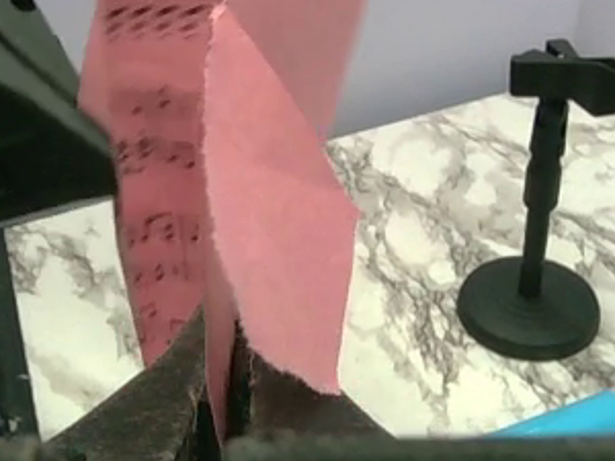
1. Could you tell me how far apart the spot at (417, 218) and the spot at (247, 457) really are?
29 in.
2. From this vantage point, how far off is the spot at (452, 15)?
36 in.
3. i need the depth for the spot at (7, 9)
10 in.
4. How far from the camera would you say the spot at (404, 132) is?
35 in.
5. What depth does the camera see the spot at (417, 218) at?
30 in.
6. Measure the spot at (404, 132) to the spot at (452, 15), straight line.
6 in.
